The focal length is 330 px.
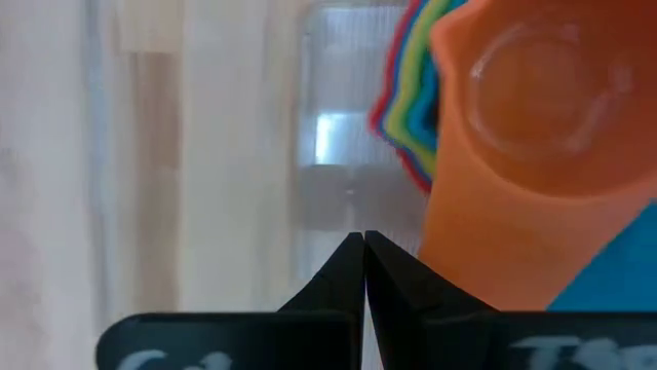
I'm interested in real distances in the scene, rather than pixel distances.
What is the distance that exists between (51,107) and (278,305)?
6.91 inches

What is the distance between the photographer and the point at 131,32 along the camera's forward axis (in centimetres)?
17.7

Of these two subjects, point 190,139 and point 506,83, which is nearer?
point 506,83

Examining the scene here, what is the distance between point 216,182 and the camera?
0.179 metres

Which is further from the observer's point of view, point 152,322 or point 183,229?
point 183,229

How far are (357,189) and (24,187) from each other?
0.207 m

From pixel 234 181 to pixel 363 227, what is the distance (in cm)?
7.3

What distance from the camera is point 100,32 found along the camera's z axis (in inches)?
7.12

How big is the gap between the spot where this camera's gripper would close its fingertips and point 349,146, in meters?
0.067

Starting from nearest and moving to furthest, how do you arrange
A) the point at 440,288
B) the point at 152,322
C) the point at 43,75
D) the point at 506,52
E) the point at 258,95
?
the point at 152,322 → the point at 440,288 → the point at 506,52 → the point at 258,95 → the point at 43,75

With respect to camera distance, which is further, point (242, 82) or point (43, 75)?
point (43, 75)

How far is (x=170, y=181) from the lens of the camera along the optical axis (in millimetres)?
185

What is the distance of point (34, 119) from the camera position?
19.6cm

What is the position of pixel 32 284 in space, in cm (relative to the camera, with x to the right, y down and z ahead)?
(-19.3, 6.2, 21.3)

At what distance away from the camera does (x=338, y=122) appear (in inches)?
6.42

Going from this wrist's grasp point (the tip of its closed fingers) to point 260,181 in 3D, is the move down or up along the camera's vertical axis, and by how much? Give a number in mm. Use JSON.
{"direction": "up", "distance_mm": 23}

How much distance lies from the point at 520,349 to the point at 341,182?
13.3 cm

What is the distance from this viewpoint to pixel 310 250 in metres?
0.174

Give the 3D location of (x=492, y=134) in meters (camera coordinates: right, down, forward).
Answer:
(0.071, -0.024, 0.147)

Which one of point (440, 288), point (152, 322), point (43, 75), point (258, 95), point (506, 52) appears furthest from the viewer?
point (43, 75)

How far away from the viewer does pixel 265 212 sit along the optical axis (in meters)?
0.176

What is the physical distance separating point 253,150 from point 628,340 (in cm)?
16.0

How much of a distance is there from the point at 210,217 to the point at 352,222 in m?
0.078

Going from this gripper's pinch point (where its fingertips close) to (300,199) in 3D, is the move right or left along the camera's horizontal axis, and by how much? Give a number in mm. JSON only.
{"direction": "left", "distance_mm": 26}

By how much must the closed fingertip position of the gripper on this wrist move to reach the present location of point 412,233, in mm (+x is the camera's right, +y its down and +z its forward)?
(29, 3, 53)

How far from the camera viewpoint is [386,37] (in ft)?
0.504

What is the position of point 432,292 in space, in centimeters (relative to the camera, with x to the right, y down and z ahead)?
(2.0, 2.0, 6.5)
